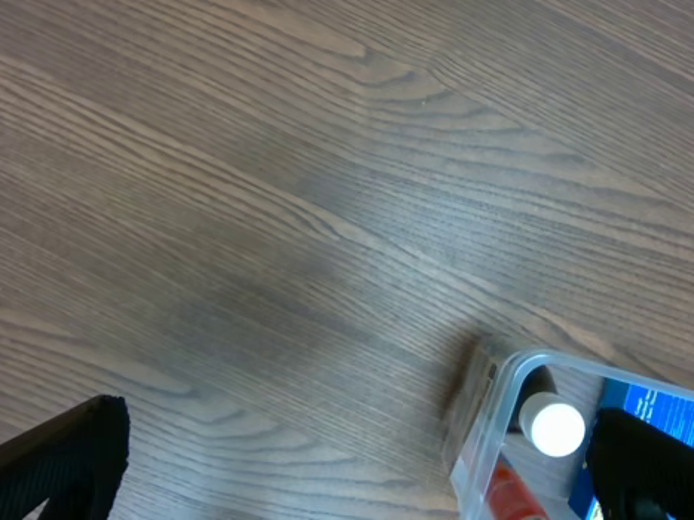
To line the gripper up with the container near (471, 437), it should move 0.07m to the right and 0.16m down.
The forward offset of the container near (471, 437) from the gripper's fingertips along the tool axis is 0.15m.
